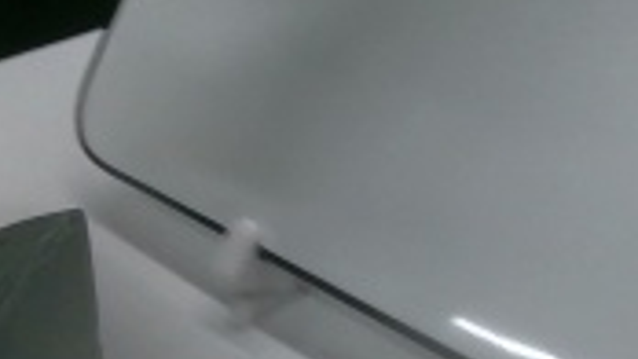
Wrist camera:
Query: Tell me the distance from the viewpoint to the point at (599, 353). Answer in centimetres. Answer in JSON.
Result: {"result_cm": 18}
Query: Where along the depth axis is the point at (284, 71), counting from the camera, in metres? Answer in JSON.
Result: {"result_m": 0.27}
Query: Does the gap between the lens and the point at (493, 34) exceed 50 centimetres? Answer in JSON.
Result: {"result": false}
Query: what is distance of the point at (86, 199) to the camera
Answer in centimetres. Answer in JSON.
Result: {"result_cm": 35}
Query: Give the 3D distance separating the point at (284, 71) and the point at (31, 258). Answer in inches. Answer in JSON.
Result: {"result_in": 8}
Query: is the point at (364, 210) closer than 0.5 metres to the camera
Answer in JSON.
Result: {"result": true}
